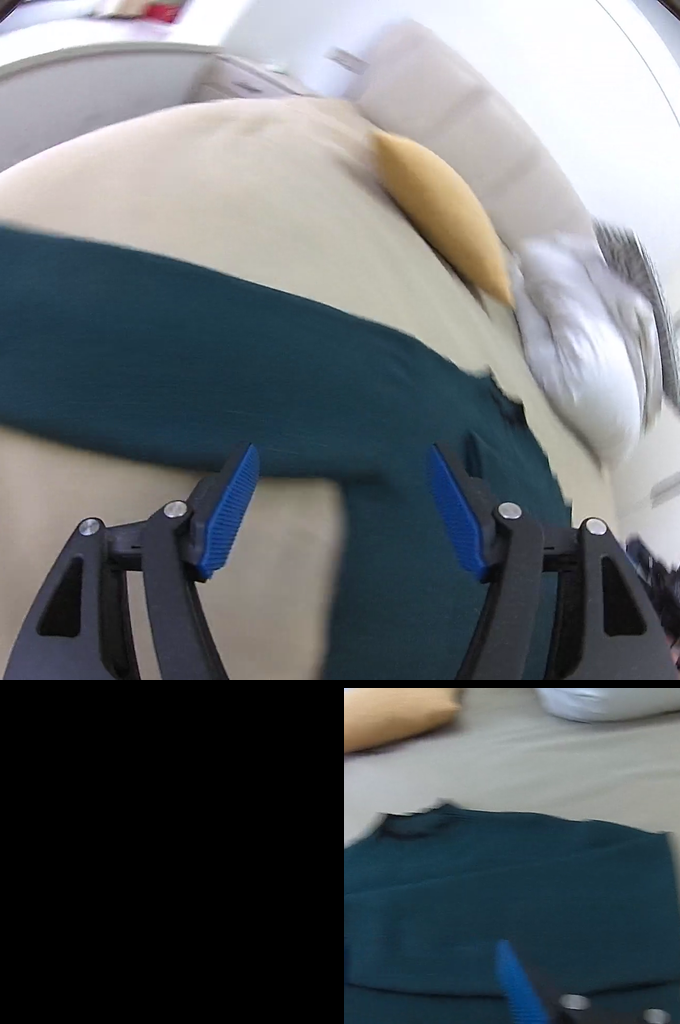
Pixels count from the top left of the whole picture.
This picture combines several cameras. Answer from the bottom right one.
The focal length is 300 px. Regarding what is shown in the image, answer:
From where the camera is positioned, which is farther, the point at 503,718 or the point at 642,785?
the point at 503,718

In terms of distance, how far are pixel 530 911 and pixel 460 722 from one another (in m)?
0.47

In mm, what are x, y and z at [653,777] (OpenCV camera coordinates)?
(188, -97, 347)

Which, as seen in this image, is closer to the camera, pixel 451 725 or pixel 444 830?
pixel 444 830

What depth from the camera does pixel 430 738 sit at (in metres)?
0.55

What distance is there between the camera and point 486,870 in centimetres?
29.8

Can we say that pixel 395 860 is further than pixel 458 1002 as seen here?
Yes

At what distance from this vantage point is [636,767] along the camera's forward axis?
1.201ft

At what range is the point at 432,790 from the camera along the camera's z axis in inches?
16.28

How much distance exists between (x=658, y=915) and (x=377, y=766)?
52.1 centimetres

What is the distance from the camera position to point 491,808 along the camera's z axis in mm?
362

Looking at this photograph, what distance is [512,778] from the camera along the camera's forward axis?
1.302 ft

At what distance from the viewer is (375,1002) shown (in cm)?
20.6

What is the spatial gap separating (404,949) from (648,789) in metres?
0.32

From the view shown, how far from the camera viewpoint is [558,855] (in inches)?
12.02

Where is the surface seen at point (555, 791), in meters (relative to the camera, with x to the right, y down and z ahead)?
(0.057, -0.079, 0.364)

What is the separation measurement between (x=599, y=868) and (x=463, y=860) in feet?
0.47

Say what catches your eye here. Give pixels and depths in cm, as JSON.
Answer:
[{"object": "mustard cushion", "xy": [373, 714], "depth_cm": 55.4}, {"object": "beige bed sheet", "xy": [600, 772], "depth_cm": 37.1}, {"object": "dark teal long-sleeved sweater", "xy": [479, 903], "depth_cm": 26.1}]
